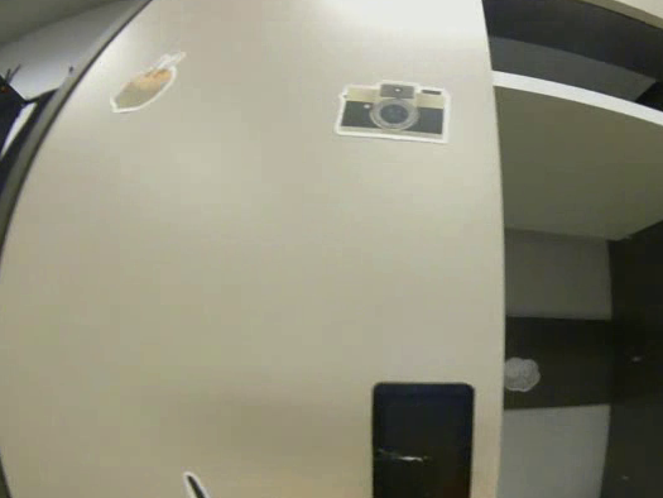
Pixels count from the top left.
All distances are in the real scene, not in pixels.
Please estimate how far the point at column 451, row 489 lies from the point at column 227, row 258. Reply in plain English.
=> My estimate is 12.6 centimetres.
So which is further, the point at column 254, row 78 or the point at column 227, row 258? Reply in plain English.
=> The point at column 254, row 78, by depth.
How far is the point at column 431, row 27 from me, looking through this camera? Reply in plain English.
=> 20.5 centimetres from the camera.
